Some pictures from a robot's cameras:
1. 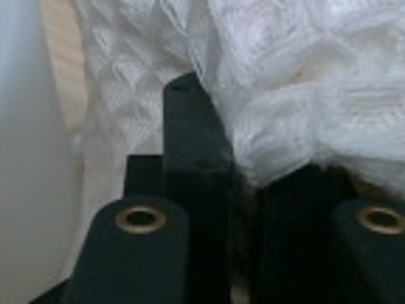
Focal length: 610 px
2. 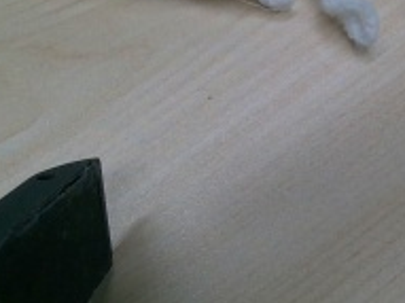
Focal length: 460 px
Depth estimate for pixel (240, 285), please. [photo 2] 9.7 centimeters
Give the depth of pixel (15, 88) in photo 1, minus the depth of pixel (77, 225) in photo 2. 2.3 centimeters
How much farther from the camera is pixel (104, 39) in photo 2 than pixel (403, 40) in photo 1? 5.0 centimeters
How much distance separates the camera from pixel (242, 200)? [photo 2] 10.5 centimeters
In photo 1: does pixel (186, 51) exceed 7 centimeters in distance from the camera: yep
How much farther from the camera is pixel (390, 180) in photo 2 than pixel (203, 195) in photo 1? 2.2 centimeters
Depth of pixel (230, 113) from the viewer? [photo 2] 11.5 centimeters
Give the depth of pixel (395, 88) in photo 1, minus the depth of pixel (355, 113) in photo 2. -2.8 centimeters
